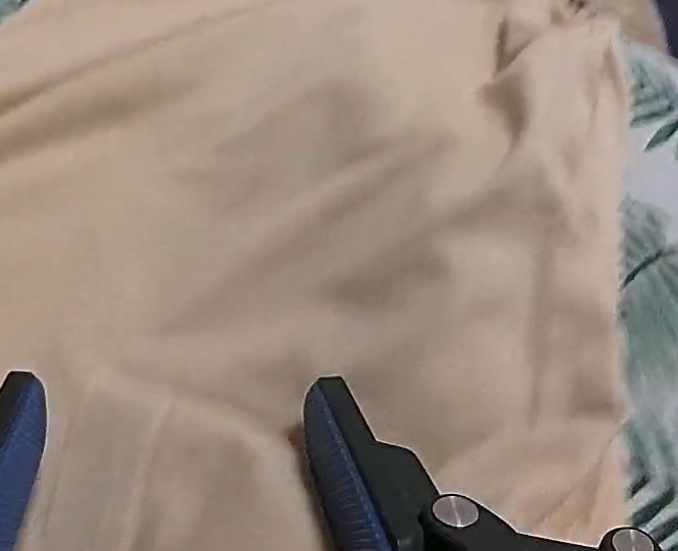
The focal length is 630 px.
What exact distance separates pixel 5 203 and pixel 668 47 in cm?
107.3

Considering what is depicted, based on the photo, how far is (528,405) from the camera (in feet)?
0.442

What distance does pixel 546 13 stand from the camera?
24.1 cm

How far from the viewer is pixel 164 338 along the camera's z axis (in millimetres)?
142

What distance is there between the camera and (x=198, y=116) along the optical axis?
0.186 m

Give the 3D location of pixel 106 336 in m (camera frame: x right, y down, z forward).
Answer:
(-0.054, 0.015, 0.140)

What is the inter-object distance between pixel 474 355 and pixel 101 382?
84 mm

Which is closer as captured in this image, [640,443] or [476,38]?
[640,443]

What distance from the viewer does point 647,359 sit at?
190 millimetres

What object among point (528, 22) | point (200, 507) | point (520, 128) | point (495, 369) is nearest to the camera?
point (200, 507)

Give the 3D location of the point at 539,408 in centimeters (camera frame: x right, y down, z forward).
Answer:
(4.6, 3.0, 13.5)

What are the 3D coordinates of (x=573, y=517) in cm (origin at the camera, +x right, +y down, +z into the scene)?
(5.7, 5.5, 13.2)

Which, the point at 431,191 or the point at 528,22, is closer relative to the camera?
the point at 431,191

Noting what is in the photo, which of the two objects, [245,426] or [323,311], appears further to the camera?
[323,311]

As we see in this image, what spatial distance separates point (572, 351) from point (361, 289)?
55mm

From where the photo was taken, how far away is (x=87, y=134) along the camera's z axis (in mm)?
176

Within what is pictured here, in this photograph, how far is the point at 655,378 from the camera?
0.186m

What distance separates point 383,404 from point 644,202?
6.32 inches

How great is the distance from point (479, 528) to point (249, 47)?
0.175 m

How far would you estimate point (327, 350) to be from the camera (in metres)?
0.141

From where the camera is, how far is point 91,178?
0.551 ft

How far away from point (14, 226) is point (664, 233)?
0.228 metres

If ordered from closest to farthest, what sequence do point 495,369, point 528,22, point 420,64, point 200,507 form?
point 200,507
point 495,369
point 420,64
point 528,22
